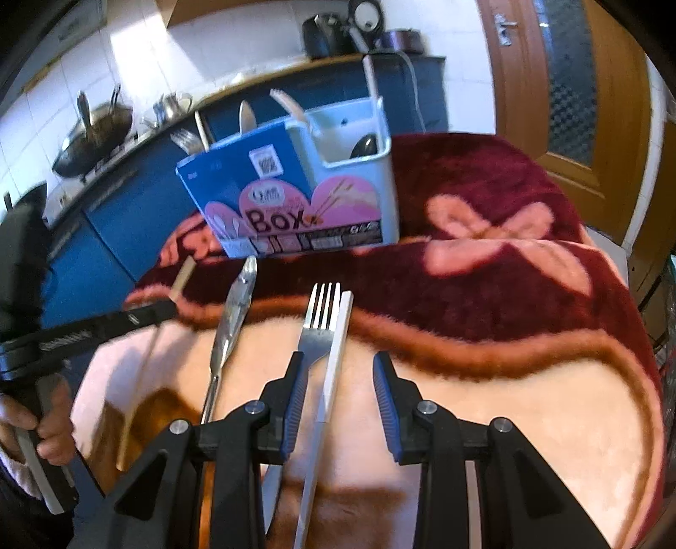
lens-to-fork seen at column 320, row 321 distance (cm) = 16.9
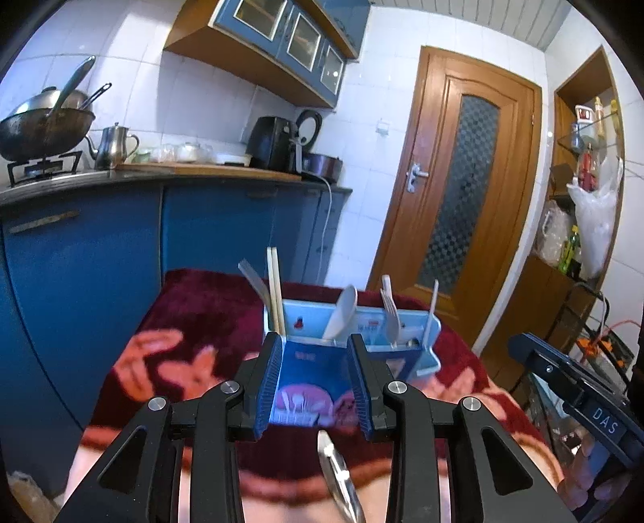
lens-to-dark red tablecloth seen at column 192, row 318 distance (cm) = 33.8
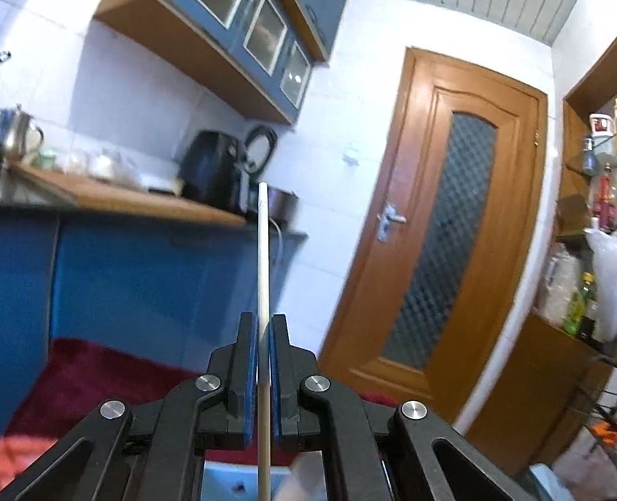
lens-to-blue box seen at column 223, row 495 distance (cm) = 15.9
